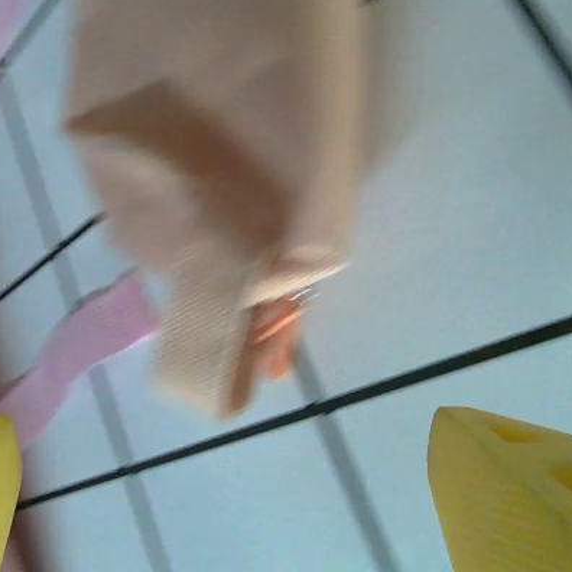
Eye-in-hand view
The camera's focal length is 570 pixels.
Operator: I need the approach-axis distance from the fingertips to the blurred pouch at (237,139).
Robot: 0.079 m
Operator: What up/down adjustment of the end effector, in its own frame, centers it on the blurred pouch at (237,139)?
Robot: Up: 0.026 m
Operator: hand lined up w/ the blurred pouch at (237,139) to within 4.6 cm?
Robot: Yes
